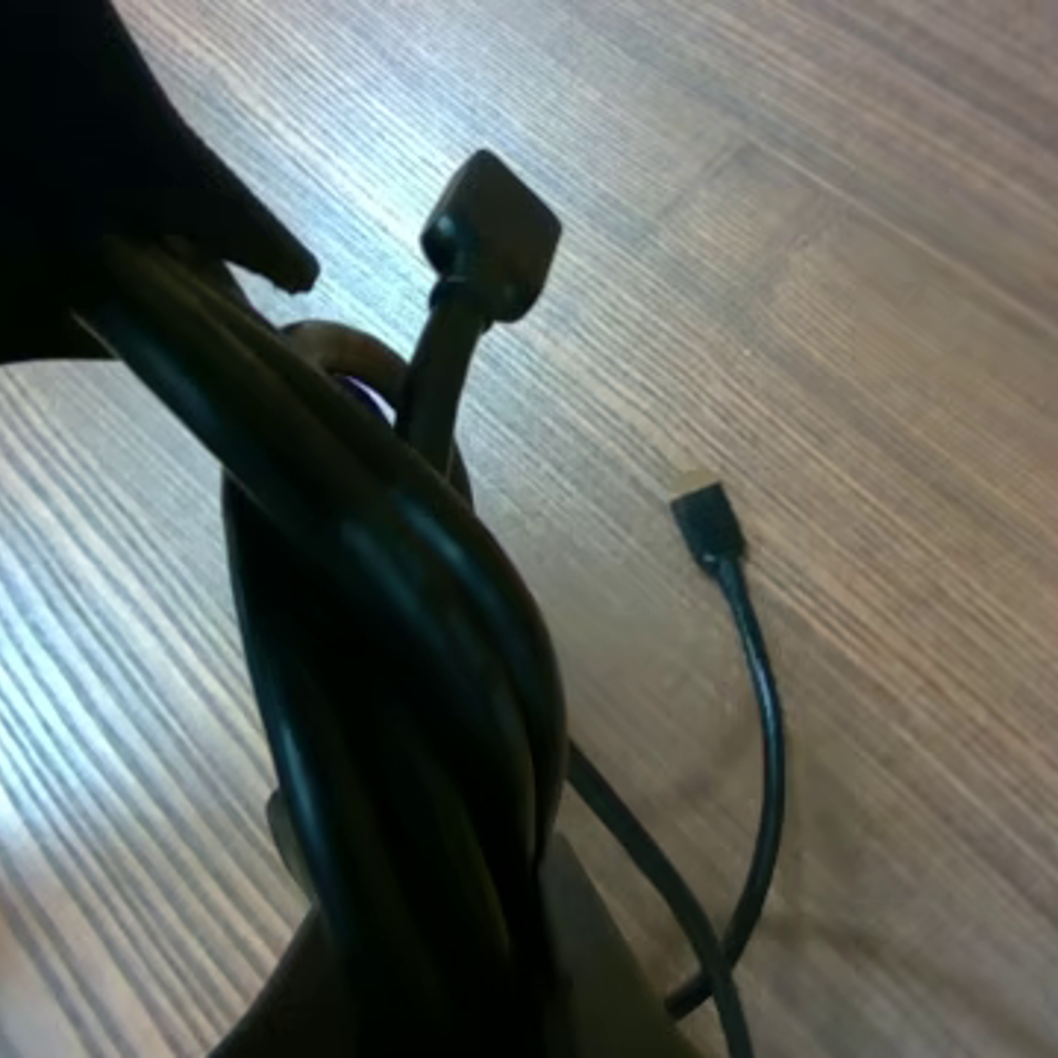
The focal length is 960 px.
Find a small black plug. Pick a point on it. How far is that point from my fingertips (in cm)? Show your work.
Where the fingertips would meet: pixel (467, 877), depth ≈ 9.5 cm
Small black plug: pixel (703, 509), depth ≈ 27.5 cm
Forward = object depth − fingertip depth = 27.5 − 9.5 = 18.0 cm
Right of the fingertips ≈ 6.8 cm
Down from the fingertips ≈ -4.0 cm
Straight-line distance = √(forward² + right² + down²) = √(18.0² + 6.8² + (-4.0)²) = 19.7 cm
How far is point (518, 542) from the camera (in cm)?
28.7
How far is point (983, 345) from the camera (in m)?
0.271
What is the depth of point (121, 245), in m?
0.074
